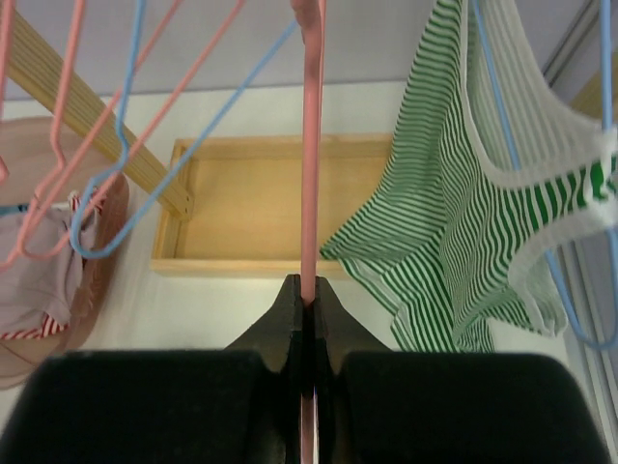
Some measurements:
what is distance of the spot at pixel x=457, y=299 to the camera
39.3 centimeters
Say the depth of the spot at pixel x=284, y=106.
72.9 centimeters
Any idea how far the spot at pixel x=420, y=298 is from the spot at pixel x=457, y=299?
15.3 centimeters
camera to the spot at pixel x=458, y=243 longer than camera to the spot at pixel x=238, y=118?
no
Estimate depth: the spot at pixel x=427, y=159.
53.1 centimeters
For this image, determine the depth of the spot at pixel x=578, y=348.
53.5 centimeters
